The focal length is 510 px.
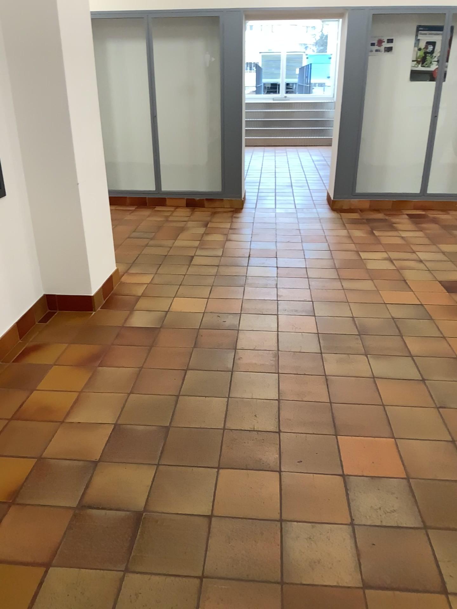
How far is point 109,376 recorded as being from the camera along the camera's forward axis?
107 inches

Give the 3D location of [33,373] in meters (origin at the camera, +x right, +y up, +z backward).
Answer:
(-1.05, -0.41, -2.73)

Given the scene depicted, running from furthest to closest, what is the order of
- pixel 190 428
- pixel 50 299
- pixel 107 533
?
pixel 50 299 → pixel 190 428 → pixel 107 533

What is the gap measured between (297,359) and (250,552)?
1325 millimetres

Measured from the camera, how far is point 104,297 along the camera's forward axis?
3674 millimetres

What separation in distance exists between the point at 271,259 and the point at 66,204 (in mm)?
1922

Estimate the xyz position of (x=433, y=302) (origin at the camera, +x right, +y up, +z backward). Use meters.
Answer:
(1.47, -0.03, -3.62)

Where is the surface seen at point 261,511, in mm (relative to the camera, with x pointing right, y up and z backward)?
(127, -790, -1871)

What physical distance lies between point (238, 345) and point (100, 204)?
4.76 feet

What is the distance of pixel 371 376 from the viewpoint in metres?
2.73

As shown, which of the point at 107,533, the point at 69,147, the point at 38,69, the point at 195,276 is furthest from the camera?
the point at 195,276

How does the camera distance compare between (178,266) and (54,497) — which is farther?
(178,266)

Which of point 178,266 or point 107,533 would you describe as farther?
point 178,266

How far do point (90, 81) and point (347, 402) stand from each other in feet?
8.50

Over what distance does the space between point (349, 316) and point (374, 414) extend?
3.59 ft

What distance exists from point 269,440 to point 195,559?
2.22 ft

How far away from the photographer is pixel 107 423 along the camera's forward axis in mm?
2354

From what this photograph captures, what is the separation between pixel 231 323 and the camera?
10.9 ft

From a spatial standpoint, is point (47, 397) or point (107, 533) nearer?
point (107, 533)

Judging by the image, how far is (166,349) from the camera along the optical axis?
3.00 metres

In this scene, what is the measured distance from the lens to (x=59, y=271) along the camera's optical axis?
3396mm

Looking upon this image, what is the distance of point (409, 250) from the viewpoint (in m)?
4.75

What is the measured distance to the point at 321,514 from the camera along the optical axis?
6.10 feet
